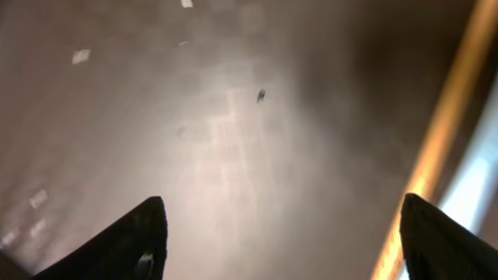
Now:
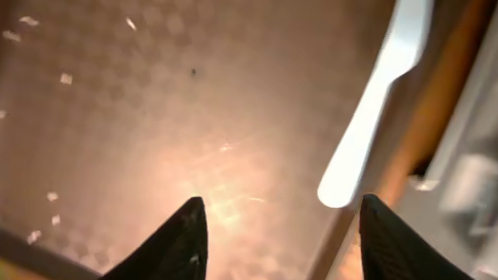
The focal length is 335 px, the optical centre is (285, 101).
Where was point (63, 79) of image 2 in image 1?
[77, 57]
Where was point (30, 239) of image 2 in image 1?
[4, 237]
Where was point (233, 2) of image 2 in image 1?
[344, 10]
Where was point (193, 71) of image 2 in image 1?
[262, 93]
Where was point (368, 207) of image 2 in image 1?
on the gripper
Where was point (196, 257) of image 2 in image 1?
on the gripper
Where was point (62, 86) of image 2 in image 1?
[74, 66]
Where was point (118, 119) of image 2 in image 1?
[143, 128]
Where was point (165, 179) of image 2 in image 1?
[188, 217]
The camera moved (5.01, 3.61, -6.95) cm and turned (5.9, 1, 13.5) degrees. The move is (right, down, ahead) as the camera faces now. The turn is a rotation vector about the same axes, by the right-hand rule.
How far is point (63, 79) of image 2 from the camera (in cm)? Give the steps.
Match in image 1: (77, 57)
Lens distortion: small
Without the rotation = (77, 57) rotated by (-5.9, -1, -13.5) degrees = (68, 142)
Disparity in y = 142 - 79 = 63 px
Pixels from centre = 142 - 101 = 41 px
Depth = (focal length * move down - pixels from centre * move ahead) / disparity = (335 * 3.61 - 41 * (-6.95)) / 63 = (1209.35 - (-284.95)) / 63 = 1494.3 / 63 = 23.7 cm
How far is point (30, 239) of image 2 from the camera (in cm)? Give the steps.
Match in image 1: (4, 237)
Lens distortion: small
Without the rotation = (4, 237) rotated by (-5.9, -1, -13.5) degrees = (23, 350)
Disparity in y = 350 - 239 = 111 px
Pixels from centre = 350 - 101 = 249 px
Depth = (focal length * move down - pixels from centre * move ahead) / disparity = (335 * 3.61 - 249 * (-6.95)) / 111 = (1209.35 - (-1730.55)) / 111 = 2939.9 / 111 = 26.5 cm
